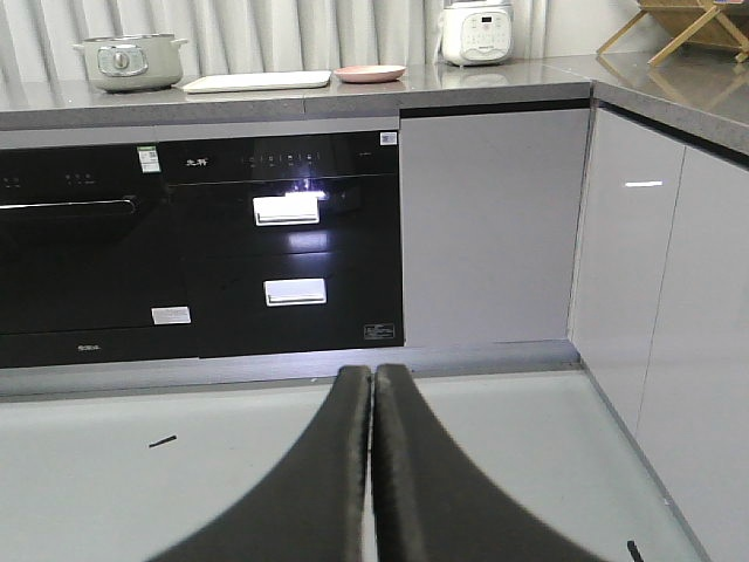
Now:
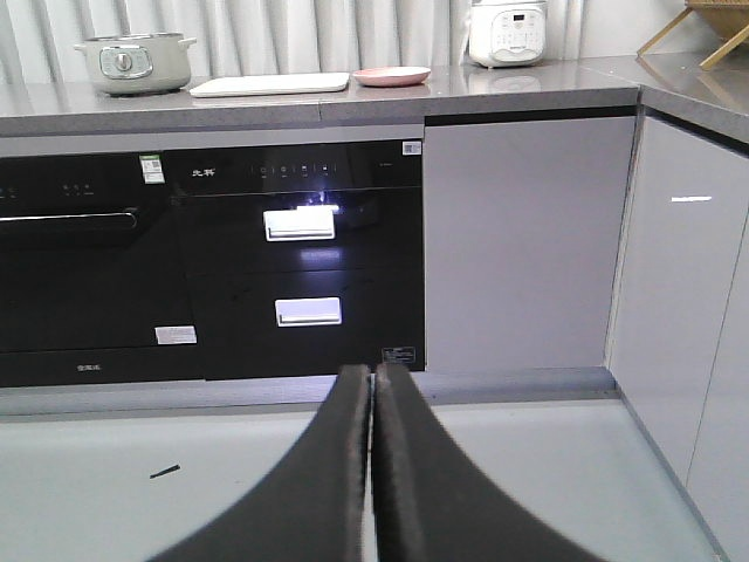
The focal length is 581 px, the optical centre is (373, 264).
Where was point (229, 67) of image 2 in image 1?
[218, 65]
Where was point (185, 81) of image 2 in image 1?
[176, 79]
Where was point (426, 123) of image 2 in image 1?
[401, 115]
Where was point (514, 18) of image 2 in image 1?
[482, 20]
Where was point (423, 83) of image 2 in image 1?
[398, 80]
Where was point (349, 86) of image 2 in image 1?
[330, 82]
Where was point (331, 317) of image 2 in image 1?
[316, 297]
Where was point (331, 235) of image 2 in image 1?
[316, 220]
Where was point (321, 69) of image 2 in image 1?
[304, 67]
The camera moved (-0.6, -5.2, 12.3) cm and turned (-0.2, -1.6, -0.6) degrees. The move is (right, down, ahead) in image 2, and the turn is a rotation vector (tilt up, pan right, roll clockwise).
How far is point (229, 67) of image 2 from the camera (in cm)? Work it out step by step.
In image 1: (218, 65)
Lens distortion: small
With the camera's turn undone = (218, 65) rotated by (0.2, 1.6, 0.6) degrees = (237, 63)
Disparity in x = 237 − 229 = 8 px, too small to triangulate
Estimated depth ≈ 183.5 cm
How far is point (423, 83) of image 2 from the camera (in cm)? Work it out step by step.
In image 1: (398, 80)
Lens distortion: small
With the camera's turn undone = (398, 80) rotated by (0.2, 1.6, 0.6) degrees = (416, 78)
Disparity in x = 416 − 423 = -7 px, too small to triangulate
Estimated depth ≈ 144.8 cm
